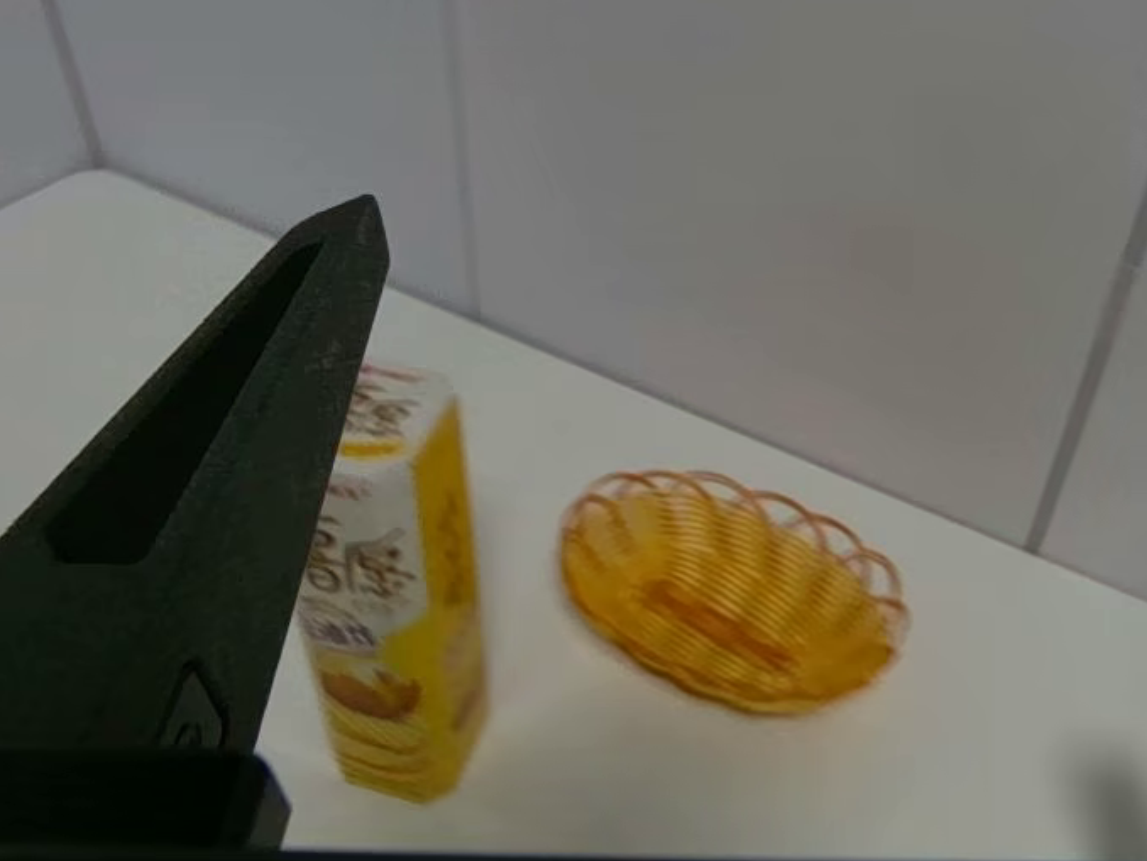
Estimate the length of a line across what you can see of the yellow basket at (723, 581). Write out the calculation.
Real size ≈ 18.2 cm
Edge pixels: (561, 536), (897, 648)
Size in pixels = √((897 - 561)² + (648 - 536)²) = 354 px
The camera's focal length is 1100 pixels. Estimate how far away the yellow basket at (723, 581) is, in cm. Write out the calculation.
Depth = focal length × real size / size in pixels = 1100 × 18.2 / 354 = 56.6 cm
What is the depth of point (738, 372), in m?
0.675
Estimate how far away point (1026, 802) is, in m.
0.517
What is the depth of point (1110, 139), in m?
0.484
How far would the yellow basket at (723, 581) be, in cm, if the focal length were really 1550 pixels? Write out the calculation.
Depth = focal length × real size / size in pixels = 1550 × 18.2 / 354 = 79.7 cm
